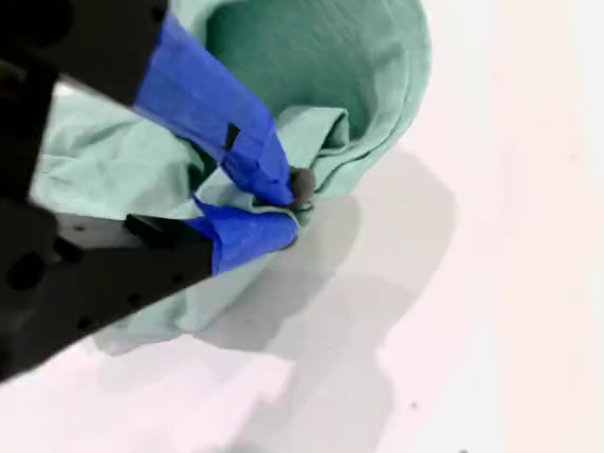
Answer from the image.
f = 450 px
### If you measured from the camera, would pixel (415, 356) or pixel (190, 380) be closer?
Pixel (415, 356) sits closer.

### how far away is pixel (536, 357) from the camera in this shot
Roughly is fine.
Looks like 14 centimetres.

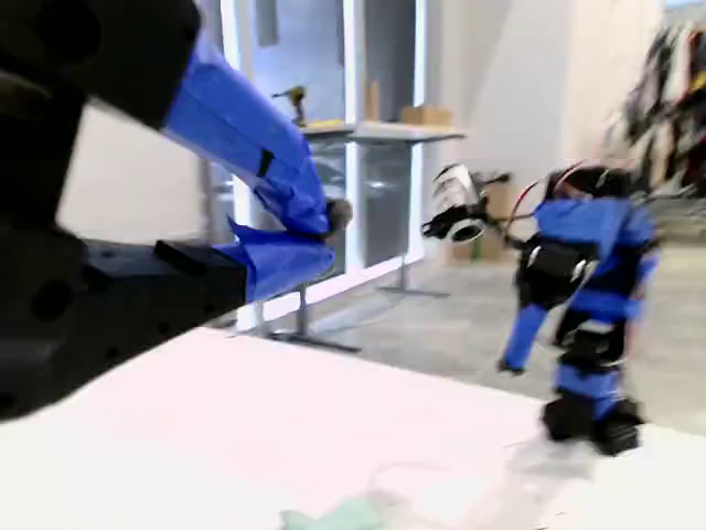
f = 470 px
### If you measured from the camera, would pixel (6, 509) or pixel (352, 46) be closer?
Pixel (6, 509) sits closer.

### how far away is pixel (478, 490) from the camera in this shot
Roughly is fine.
Looks like 27 centimetres.

